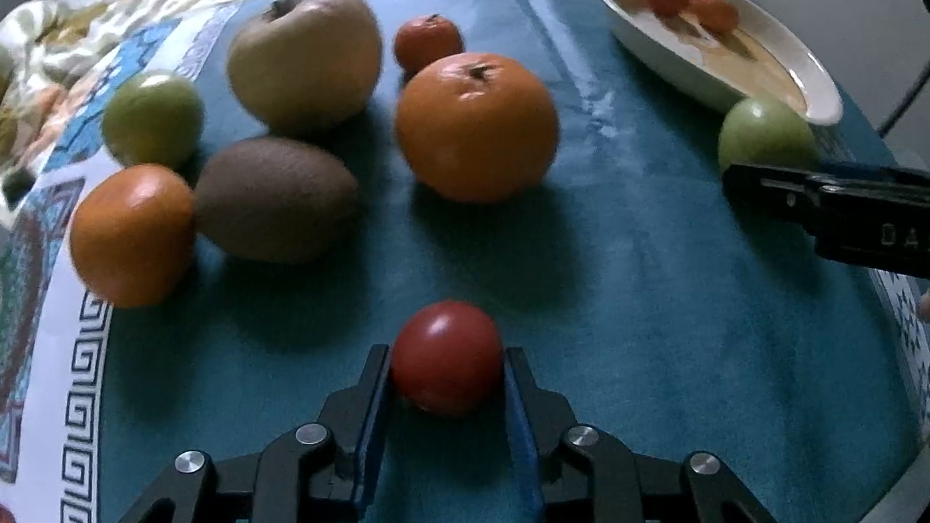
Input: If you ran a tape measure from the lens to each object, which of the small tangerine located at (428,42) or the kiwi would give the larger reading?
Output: The small tangerine
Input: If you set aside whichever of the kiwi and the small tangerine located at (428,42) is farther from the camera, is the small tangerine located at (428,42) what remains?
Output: No
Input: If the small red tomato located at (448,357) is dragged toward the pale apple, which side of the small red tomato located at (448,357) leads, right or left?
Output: Left
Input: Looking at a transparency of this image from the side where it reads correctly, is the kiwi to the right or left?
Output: Left
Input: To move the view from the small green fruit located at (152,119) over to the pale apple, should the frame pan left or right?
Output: Right
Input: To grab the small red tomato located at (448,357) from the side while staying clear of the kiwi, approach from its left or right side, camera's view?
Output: Right
